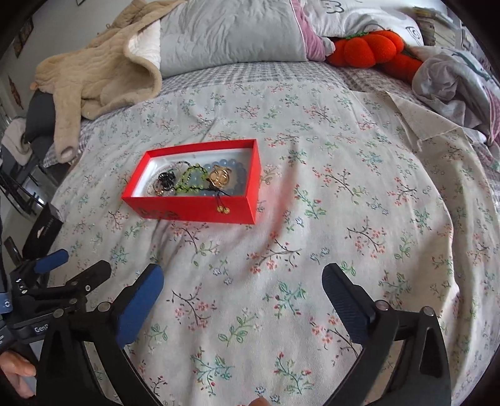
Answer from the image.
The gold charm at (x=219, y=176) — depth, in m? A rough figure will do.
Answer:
0.23 m
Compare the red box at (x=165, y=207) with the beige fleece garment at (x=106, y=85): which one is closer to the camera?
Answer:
the red box
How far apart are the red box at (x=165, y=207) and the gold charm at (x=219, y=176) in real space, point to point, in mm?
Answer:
80 mm
